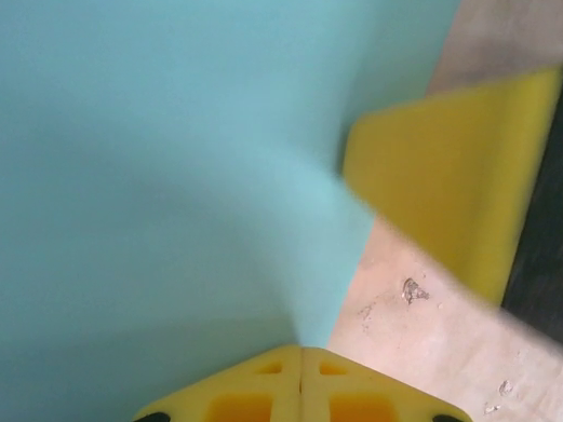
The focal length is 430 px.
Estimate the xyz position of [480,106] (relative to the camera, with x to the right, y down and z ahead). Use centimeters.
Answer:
(2.7, -1.4, 5.6)

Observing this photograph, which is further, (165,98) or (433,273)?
(433,273)

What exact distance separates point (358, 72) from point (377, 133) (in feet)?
0.055

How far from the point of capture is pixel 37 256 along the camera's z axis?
6.2cm

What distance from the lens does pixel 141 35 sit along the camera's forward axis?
0.207 ft

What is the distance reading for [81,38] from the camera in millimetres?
59

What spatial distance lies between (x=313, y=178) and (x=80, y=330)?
0.049 m

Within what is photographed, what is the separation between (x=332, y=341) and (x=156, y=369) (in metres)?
0.042

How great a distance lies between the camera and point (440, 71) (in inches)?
3.92

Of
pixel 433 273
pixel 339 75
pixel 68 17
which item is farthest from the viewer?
pixel 433 273

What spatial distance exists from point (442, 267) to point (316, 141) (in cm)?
3.6

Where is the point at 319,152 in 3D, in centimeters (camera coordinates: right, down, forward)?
(0.8, -1.2, 8.5)

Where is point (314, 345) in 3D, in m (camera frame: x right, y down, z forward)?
(0.008, 0.031, 0.097)

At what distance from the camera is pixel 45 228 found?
62mm

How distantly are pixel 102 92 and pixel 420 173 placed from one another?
49 millimetres

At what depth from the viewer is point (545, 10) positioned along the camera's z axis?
11.8cm

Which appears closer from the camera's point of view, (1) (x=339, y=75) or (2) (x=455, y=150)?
(2) (x=455, y=150)

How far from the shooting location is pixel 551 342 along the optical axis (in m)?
0.055

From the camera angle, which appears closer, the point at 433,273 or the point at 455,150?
the point at 455,150

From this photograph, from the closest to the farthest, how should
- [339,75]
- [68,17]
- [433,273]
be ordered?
[68,17]
[339,75]
[433,273]

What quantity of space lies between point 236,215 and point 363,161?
0.086 feet

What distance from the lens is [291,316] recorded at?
0.091 metres

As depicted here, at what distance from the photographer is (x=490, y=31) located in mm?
106
